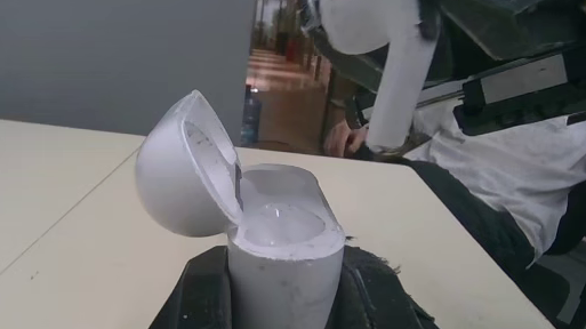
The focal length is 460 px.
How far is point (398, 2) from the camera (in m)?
0.071
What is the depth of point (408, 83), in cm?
7.7
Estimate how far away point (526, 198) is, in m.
0.960
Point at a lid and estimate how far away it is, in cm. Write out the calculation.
Position in the image: (189, 169)
Opposite edges: (161, 120), (217, 233)
Span in the image = sqrt((217 - 161)**2 + (233 - 120)**2) = 126 px
Real span ~ 2.2 cm
Depth = focal length * real span / span in the image = 460 * 2.2 / 126 = 8.0 cm
